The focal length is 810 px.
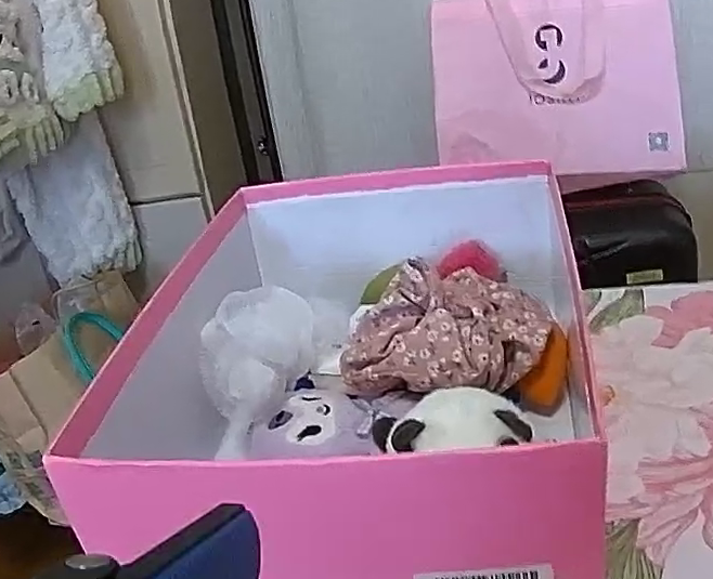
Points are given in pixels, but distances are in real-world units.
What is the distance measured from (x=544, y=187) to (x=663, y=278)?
1.827 feet

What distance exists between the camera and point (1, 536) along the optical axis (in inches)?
58.21

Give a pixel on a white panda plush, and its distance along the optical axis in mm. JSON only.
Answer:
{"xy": [461, 420], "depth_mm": 329}

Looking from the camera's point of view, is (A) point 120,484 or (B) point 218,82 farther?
(B) point 218,82

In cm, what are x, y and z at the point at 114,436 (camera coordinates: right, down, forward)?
(-10.7, 6.2, 34.0)

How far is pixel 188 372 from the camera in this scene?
0.427 m

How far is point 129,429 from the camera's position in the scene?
1.164 ft

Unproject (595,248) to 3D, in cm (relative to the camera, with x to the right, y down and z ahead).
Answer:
(29.5, -5.3, 97.3)

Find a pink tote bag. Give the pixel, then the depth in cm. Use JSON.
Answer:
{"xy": [559, 79], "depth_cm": 99.7}

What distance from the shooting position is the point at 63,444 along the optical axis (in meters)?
0.300

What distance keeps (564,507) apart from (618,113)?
2.716ft

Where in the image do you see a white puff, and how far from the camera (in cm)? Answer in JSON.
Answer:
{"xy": [255, 339], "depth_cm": 41.3}

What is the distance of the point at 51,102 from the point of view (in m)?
1.123

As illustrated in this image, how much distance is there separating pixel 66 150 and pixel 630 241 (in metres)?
0.877

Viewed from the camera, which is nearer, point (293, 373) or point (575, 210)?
point (293, 373)

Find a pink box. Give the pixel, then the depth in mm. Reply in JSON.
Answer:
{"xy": [336, 512], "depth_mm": 269}

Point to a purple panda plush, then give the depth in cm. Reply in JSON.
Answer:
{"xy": [309, 420], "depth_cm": 40.9}

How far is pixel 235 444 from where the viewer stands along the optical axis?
458 millimetres

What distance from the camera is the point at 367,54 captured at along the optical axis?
1.125 m

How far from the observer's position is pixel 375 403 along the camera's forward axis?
0.421 metres

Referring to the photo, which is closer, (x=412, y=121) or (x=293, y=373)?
(x=293, y=373)

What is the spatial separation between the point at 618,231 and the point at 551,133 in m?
0.152
